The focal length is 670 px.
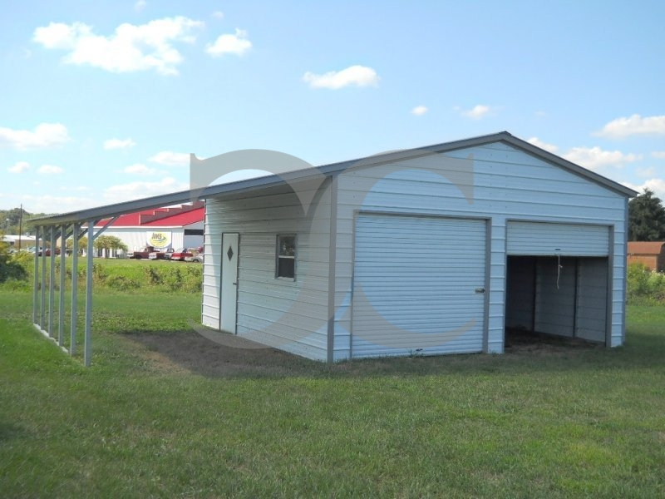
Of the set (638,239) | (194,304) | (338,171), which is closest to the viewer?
(338,171)

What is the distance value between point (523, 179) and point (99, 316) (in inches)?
400

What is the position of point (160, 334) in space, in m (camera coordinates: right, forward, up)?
(-3.39, 13.27, -1.68)

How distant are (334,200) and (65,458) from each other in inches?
231

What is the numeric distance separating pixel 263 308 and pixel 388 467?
7145 millimetres

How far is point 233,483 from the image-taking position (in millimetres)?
4930

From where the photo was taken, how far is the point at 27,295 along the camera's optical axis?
20.9 meters

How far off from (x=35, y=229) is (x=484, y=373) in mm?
9769

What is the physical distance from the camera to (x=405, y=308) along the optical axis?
11.0 metres

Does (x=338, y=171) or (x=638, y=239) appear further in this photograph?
(x=638, y=239)

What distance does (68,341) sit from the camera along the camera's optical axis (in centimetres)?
1154

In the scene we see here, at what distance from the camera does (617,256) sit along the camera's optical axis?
517 inches

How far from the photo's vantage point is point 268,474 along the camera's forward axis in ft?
16.8

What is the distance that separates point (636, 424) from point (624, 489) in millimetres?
2087

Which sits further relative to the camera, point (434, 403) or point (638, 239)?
point (638, 239)

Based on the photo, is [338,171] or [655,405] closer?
[655,405]

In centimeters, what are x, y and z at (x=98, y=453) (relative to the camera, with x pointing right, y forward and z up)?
(-191, 546, -166)

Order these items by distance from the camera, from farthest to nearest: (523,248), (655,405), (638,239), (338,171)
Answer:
(638,239)
(523,248)
(338,171)
(655,405)

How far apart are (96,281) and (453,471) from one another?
2245cm

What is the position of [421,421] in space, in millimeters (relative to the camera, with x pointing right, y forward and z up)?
(902, 6773, -1733)

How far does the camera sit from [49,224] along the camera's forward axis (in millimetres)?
11359

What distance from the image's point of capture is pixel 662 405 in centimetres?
786

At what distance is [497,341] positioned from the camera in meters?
11.8
